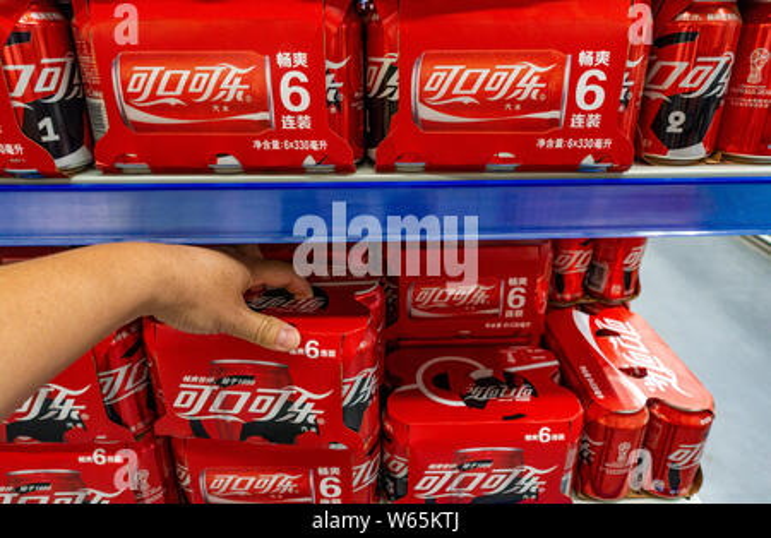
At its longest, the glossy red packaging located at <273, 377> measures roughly 205 mm.
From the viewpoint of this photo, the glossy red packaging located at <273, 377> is 634 mm away.
